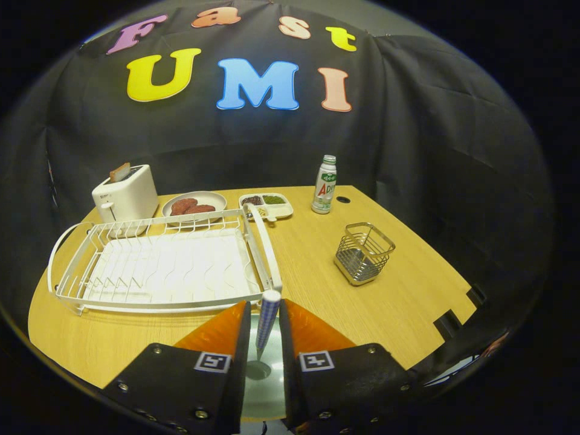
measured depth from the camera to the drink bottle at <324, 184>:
55.0 cm
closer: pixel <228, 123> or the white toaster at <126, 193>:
the white toaster at <126, 193>
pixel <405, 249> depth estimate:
46.3 cm
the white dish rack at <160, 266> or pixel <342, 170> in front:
the white dish rack at <160, 266>
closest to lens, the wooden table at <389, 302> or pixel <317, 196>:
the wooden table at <389, 302>
